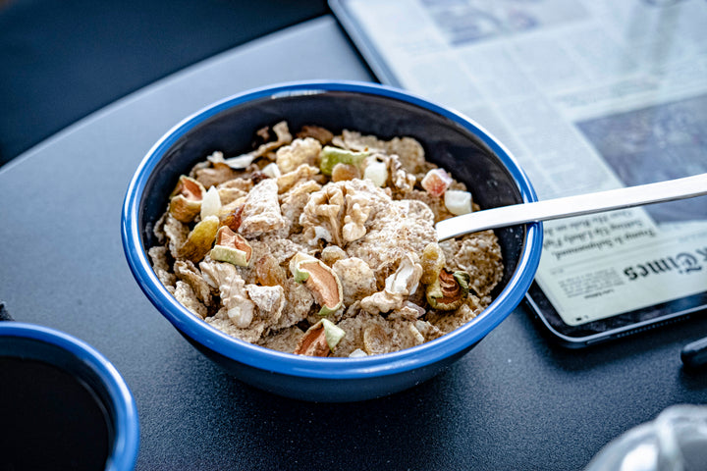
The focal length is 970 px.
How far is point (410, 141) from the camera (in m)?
0.40
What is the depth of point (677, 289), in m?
0.39
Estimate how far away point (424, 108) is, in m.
0.39
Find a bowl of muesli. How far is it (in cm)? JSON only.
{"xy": [328, 237], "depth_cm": 35.6}
